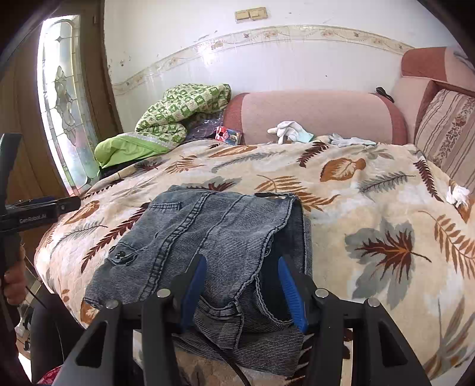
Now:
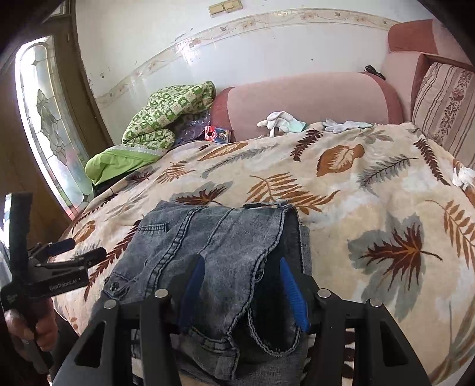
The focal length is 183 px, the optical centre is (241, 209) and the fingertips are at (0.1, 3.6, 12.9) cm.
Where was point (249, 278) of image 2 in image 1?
[259, 249]
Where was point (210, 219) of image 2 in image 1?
[224, 201]
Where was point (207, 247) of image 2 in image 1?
[220, 224]
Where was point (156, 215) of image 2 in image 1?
[169, 195]
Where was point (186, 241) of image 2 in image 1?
[199, 217]
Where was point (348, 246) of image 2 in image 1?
[345, 239]
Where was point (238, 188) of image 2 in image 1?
[246, 184]
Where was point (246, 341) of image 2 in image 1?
[252, 308]
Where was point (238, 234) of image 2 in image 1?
[249, 215]
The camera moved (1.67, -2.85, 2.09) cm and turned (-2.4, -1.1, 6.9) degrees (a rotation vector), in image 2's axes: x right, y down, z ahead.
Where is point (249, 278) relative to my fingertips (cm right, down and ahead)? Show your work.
Same point in image 1: (259, 249)
Lens distortion: small
Corrected for the turn = (259, 249) rotated by (2.4, 1.1, -6.9) degrees = (267, 238)
Parallax in y = 238 - 278 = -40 px
Pixels from centre = 238 - 209 = 29 px
Depth = (focal length × move down - pixels from centre × move ahead) / parallax = (183 × (-2.85) - 29 × 2.09) / (-40) = (-521.55 - 60.61) / (-40) = -582.16 / (-40) = 14.6 cm
Right of the camera ≈ 0.7 cm
Down from the camera ≈ 5.8 cm
Offset = (right, down, depth) - fingertips = (0.7, 5.8, 14.6) - (0.1, 3.6, 12.9) = (0.6, 2.2, 1.7) cm
Between the fingers? no
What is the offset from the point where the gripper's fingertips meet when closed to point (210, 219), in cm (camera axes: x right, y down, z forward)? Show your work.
Same point in image 1: (224, 201)
Lens distortion: small
Corrected for the turn = (224, 201) rotated by (2.4, 1.1, -6.9) degrees = (226, 195)
Parallax in y = 195 - 219 = -24 px
Pixels from centre = 195 - 209 = -14 px
Depth = (focal length × move down - pixels from centre × move ahead) / parallax = (183 × (-2.85) - (-14) × 2.09) / (-24) = (-521.55 - (-29.26)) / (-24) = -492.29 / (-24) = 20.5 cm
Right of the camera = (x - centre x) × depth / focal length = (210 - 241) × 20.5 / 183 = -3.5 cm
Down from the camera = (y - centre y) × depth / focal length = (219 - 209) × 20.5 / 183 = 1.1 cm
Offset = (right, down, depth) - fingertips = (-3.5, 1.1, 20.5) - (0.1, 3.6, 12.9) = (-3.6, -2.5, 7.6) cm
Between the fingers? no
